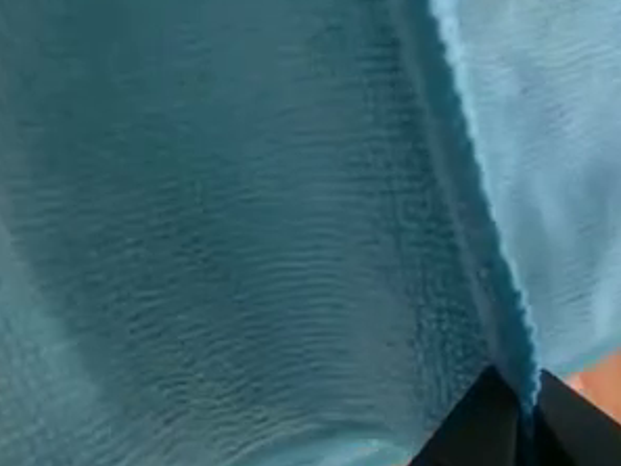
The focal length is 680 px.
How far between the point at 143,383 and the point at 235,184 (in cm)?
4.3

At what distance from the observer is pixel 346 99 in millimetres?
135

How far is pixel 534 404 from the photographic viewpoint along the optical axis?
3.31 inches

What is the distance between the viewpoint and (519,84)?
144mm

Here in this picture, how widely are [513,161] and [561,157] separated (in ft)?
0.041

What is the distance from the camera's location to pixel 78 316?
0.138 meters

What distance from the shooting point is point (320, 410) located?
140mm

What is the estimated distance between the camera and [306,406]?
14.0 cm

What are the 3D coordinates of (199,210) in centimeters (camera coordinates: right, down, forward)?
(-2.0, -0.4, 13.8)

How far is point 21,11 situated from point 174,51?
2.5 centimetres

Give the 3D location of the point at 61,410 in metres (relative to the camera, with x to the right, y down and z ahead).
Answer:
(-0.046, 0.034, 0.137)

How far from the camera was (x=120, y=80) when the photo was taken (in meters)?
0.135

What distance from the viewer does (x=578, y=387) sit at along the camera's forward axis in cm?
15.0

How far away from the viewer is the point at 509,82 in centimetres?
14.3

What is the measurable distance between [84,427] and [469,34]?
0.357ft

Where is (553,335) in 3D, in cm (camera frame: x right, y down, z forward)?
(5.5, 2.3, 14.7)

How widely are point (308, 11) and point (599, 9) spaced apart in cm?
6.6
